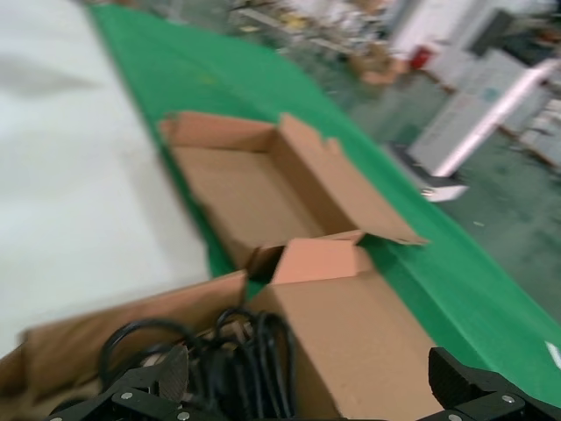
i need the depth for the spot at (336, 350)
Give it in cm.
33.5 centimetres.
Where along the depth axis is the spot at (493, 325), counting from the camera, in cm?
52.0 centimetres.
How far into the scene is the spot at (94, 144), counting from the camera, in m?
0.438 metres.
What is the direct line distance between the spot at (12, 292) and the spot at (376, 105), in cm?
435.8 centimetres.
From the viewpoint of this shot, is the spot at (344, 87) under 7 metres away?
Yes.
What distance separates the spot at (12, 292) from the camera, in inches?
10.9 inches.
